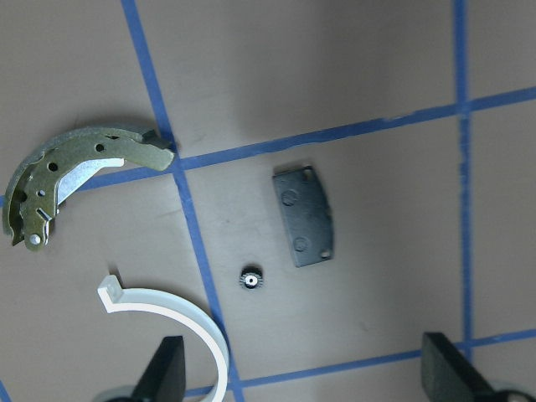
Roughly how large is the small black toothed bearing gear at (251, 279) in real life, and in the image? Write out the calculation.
Physical span ≈ 2.2 cm
Edge pixels: (251, 265), (251, 289)
Apparent span = 289 - 265 = 24 px
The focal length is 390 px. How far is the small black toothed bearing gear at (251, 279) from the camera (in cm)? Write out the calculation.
Depth = focal length * physical span / apparent span = 390 * 2.2 / 24 = 35.8 cm
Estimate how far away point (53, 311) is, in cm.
37.1
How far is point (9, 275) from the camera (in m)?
0.36
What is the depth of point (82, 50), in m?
0.30
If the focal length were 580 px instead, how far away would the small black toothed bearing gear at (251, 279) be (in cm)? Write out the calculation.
Depth = focal length * physical span / apparent span = 580 * 2.2 / 24 = 53.2 cm
